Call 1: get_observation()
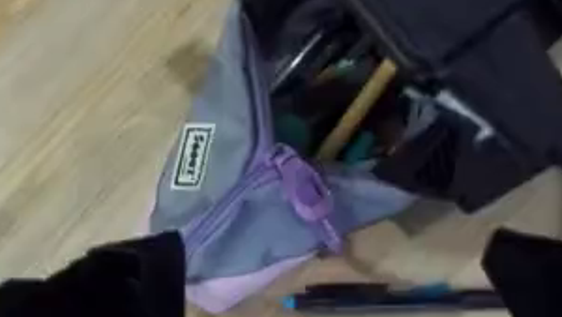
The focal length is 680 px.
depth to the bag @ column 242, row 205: 14 inches
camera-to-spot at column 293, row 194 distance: 13 inches
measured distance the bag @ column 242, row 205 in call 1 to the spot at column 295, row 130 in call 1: 3 inches
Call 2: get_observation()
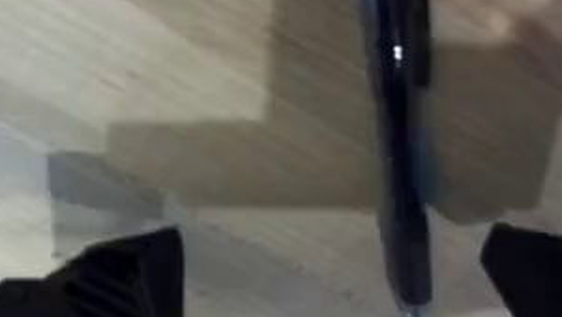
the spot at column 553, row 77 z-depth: 8 inches
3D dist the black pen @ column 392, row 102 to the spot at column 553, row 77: 2 inches
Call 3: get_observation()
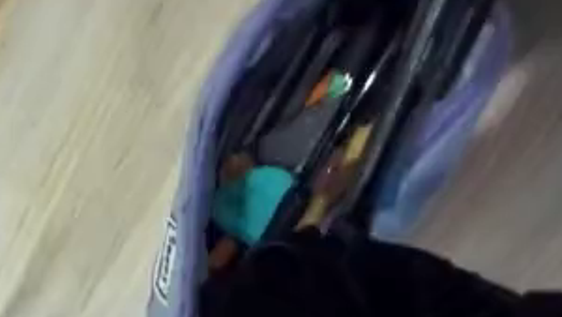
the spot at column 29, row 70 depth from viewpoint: 15 inches
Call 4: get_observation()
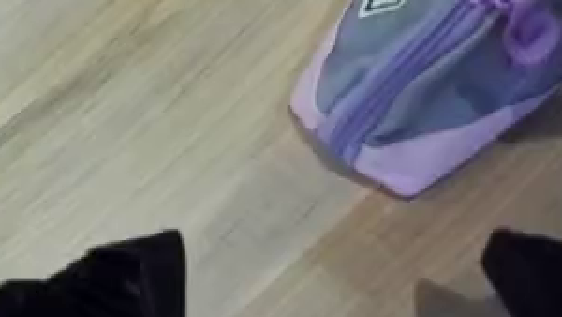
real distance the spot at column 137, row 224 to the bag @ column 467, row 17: 6 inches
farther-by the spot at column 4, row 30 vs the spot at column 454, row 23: 3 inches
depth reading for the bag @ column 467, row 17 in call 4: 9 inches
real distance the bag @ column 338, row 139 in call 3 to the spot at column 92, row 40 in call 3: 6 inches
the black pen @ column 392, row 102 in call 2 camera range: 8 inches
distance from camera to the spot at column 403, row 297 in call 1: 16 inches
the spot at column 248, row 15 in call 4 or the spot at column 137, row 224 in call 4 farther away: the spot at column 248, row 15 in call 4
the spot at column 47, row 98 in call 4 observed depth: 12 inches
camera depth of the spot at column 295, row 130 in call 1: 15 inches
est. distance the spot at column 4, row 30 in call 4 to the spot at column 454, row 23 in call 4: 8 inches
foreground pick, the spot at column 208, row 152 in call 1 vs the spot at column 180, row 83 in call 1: the spot at column 208, row 152 in call 1
